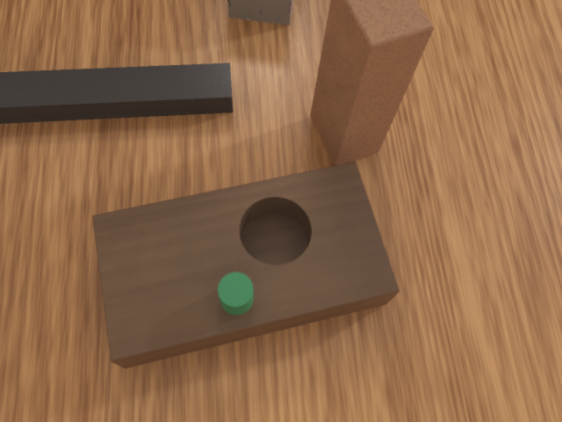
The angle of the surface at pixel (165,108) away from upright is 0 deg.
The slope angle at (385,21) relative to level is 0 deg.
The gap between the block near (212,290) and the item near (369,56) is 1.2 cm.
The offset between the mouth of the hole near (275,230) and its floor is 2.2 cm.
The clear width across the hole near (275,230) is 3.6 cm.
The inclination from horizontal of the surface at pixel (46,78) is 0 deg.
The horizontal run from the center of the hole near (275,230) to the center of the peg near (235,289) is 3.9 cm.
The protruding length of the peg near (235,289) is 1.7 cm.
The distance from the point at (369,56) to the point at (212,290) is 12.5 cm.
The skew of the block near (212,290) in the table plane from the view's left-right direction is 14 deg.
